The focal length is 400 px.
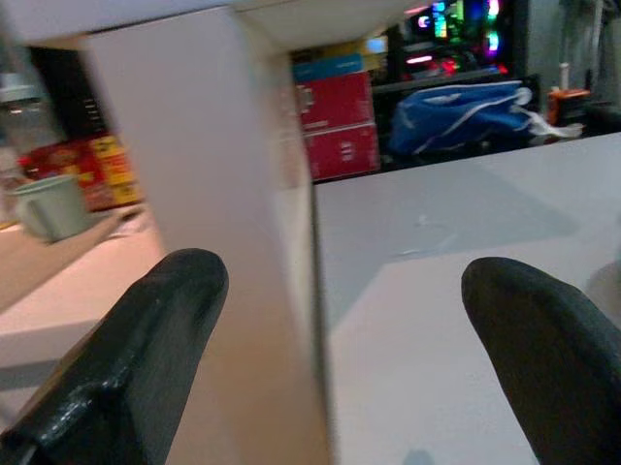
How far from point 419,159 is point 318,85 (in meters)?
0.293

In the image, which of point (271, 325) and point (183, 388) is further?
point (271, 325)

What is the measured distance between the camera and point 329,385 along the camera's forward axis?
12.06 inches

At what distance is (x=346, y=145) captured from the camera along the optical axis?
0.842 metres

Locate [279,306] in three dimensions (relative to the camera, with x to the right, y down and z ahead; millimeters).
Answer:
(-27, 56, 303)

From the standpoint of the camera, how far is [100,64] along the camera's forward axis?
23.0cm

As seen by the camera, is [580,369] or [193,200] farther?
[193,200]

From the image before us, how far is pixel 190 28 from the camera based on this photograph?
222 mm

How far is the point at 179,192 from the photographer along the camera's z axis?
0.265m

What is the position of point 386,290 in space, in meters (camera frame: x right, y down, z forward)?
(0.073, 0.059, 0.411)

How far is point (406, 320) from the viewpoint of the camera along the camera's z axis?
0.362 meters

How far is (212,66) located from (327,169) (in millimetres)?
630

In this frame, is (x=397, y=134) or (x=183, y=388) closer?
(x=183, y=388)

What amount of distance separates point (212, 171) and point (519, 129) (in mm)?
819

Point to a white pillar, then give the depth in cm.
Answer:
(213,194), 26.5 cm

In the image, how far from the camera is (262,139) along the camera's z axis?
0.255 metres

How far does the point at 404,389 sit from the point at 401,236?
0.257 metres

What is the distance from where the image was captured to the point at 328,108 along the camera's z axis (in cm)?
81.7
